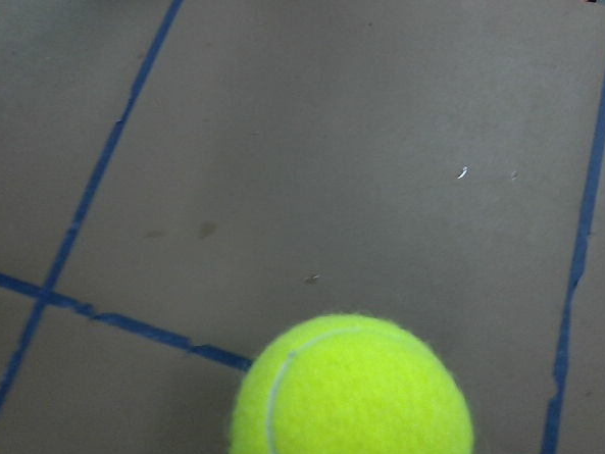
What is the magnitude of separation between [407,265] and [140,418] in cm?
23.4

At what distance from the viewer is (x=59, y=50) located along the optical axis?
0.448 meters

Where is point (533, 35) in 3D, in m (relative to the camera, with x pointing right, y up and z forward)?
(0.208, 0.174, 0.423)

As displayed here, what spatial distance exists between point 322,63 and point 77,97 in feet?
0.750

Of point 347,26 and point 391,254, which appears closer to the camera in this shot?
point 391,254

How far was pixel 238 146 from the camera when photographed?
41.0cm

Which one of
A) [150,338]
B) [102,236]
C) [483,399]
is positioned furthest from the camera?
[102,236]

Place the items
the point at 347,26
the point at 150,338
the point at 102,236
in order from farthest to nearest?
the point at 347,26, the point at 102,236, the point at 150,338

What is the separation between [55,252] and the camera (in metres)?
0.393

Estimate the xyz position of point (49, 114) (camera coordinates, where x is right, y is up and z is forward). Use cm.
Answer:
(-23.2, 10.3, 42.9)

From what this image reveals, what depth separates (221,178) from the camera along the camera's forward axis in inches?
15.87

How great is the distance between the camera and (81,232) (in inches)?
15.62

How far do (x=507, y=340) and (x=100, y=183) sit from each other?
0.355m

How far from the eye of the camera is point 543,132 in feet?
1.306

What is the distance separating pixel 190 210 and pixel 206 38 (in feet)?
0.561

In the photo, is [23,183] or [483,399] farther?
[23,183]

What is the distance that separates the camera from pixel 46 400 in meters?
0.361

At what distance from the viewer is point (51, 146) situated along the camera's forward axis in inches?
16.54

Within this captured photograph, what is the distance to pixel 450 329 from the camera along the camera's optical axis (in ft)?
1.179

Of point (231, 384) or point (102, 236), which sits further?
point (102, 236)

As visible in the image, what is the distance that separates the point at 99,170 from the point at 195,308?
151mm

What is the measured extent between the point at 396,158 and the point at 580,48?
0.197 meters

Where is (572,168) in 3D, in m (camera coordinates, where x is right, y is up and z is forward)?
(0.223, 0.048, 0.388)
